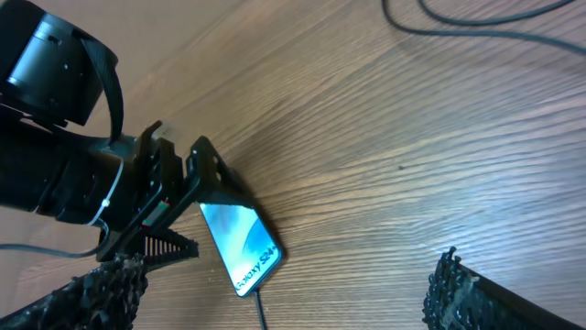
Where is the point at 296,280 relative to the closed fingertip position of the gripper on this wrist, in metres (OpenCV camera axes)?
(0.006, 0.087, 0.216)

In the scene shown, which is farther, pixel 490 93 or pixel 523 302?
pixel 490 93

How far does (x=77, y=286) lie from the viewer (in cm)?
6.9

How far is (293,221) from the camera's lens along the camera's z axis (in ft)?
1.098

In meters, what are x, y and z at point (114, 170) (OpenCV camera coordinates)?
(-0.134, 0.006, 0.226)

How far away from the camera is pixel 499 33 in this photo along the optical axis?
0.269 metres

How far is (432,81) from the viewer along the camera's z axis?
291mm

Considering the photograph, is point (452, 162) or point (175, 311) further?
point (175, 311)

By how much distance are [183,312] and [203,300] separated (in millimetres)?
41

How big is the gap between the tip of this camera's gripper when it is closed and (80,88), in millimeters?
195

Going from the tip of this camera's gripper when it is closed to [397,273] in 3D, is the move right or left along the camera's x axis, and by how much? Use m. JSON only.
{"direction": "right", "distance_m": 0.094}

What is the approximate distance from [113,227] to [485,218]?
29.6cm

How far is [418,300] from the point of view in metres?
0.243

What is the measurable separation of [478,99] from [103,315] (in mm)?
301

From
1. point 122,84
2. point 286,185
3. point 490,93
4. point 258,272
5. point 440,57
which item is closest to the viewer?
point 490,93

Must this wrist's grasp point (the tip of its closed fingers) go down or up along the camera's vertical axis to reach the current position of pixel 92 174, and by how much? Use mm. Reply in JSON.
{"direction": "up", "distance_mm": 27}

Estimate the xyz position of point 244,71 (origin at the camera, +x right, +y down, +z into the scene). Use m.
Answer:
(-0.073, -0.147, 0.472)

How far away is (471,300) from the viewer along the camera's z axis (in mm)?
76

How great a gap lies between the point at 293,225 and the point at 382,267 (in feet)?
0.348

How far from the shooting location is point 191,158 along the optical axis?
0.839ft

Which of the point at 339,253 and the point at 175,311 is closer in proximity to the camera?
the point at 339,253

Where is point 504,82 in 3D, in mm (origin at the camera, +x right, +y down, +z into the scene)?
(185, -70, 254)

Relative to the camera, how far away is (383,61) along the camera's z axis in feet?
1.084

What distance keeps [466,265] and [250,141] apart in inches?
11.35

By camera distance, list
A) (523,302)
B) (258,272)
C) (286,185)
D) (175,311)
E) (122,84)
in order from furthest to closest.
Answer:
1. (122,84)
2. (175,311)
3. (286,185)
4. (258,272)
5. (523,302)

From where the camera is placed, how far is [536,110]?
0.236 metres

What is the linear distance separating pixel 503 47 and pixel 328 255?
251mm
